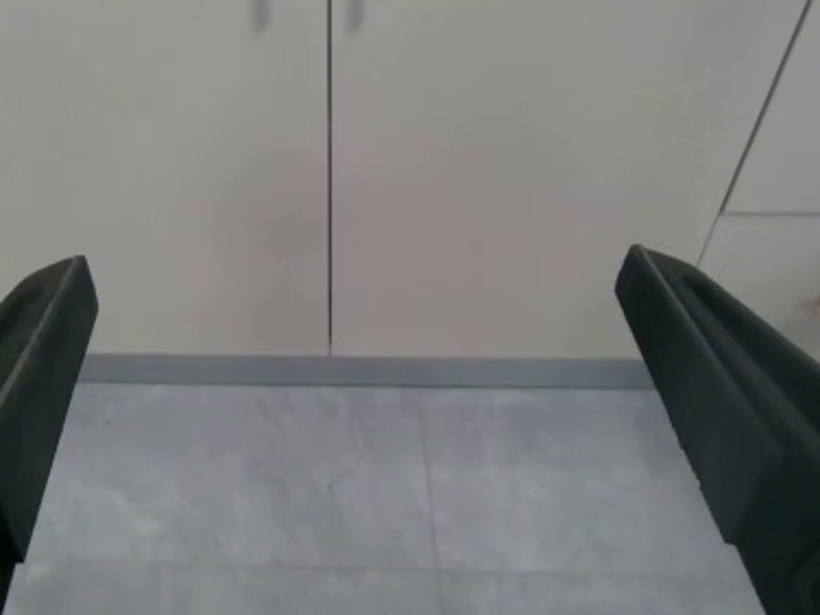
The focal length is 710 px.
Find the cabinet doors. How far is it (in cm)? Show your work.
Position in the image: (526, 103)
Edge pixels: (334, 133), (749, 133)
Apparent size = 749 - 334 = 415 px
Actual size: about 41.1 cm
Depth = focal length * actual size / apparent size = 710 * 41.1 / 415 = 70.3 cm
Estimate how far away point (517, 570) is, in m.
0.82
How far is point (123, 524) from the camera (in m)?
0.88
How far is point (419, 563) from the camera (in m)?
0.83
